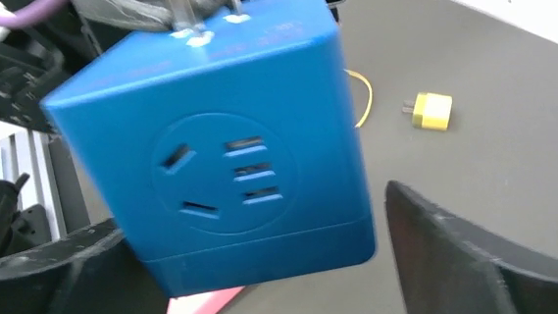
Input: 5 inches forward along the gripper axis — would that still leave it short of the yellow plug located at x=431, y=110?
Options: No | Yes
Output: Yes
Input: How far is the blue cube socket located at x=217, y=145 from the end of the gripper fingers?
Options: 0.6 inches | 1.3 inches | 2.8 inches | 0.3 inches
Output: 2.8 inches
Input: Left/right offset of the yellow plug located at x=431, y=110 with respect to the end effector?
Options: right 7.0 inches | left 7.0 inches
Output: right 7.0 inches
